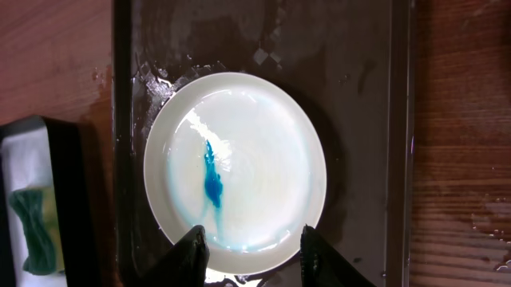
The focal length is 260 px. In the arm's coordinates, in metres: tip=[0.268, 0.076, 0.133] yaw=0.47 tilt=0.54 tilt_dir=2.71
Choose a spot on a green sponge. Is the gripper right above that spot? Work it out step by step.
Green sponge: pixel (33, 204)
Spot straight below the gripper: (309, 181)
Gap right in the image ≈ -0.363 m
Gap up in the image ≈ -0.052 m
Image right, in the arm's axes = (cos(yaw), sin(yaw)) = (cos(0.47), sin(0.47)) = (0.892, 0.453)
Image up, in the arm's axes = (-sin(yaw), cos(yaw)) = (-0.453, 0.892)
Move = gap right × image right + gap up × image up = -0.363 × (0.892, 0.453) + (-0.052) × (-0.453, 0.892) = (-0.300, -0.211) m
New position = tip + move = (0.268, 0.076) + (-0.300, -0.211) = (-0.032, -0.135) m
Distance to move = √((-0.300)² + (-0.211)²) = 0.367 m
Lined up (within 0.02 m)? 0.367 ≥ 0.02, so no
